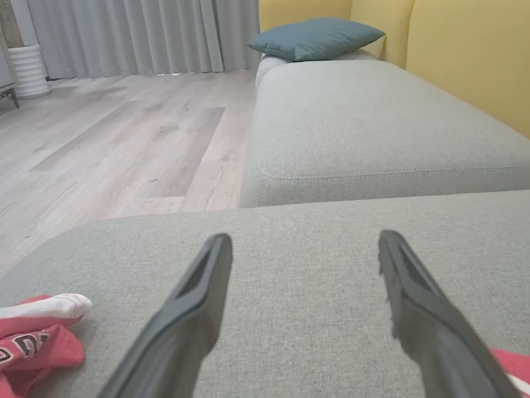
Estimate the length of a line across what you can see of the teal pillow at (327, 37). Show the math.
Actual size ≈ 64.3 cm
Edge pixels: (248, 45), (384, 33)
Apparent size = √((384 − 248)² + (45 − 33)²) = 137 px
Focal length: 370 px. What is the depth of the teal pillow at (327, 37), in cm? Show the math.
Distance = focal length × actual size ÷ apparent size = 370 × 64.3 ÷ 137 = 173.7 cm
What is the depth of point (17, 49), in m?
2.619
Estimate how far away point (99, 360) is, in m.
0.255
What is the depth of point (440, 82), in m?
1.209
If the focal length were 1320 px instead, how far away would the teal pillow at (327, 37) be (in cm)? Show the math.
Distance = focal length × actual size ÷ apparent size = 1320 × 64.3 ÷ 137 = 619.5 cm
